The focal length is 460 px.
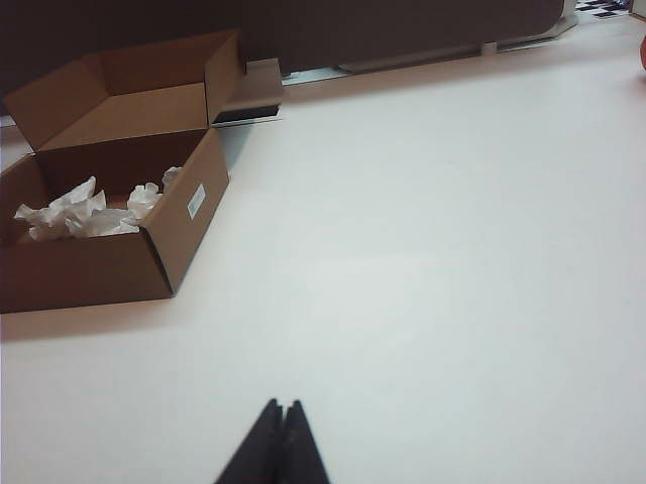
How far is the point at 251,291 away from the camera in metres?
0.34

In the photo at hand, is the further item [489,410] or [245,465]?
[489,410]

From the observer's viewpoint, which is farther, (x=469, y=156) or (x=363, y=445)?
(x=469, y=156)

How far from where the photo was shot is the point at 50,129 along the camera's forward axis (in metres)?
0.51

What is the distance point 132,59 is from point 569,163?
0.55 meters

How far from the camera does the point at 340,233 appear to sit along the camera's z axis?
38.2 cm

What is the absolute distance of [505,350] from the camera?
0.26m

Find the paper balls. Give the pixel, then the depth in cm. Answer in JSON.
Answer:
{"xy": [86, 211], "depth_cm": 38.0}

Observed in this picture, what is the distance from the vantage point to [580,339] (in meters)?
0.26

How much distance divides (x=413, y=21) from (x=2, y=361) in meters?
0.65

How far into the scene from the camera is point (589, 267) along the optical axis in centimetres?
30.4

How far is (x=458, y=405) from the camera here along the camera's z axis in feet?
0.78

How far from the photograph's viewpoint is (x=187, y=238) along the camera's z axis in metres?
0.38

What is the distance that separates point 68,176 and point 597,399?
0.52 metres

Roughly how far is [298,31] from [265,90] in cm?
9.8

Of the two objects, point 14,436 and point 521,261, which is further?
point 521,261

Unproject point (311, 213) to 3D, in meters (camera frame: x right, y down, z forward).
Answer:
(-0.016, -0.025, 0.415)

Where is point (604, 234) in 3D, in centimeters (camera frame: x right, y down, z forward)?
(19.7, -0.4, 33.0)
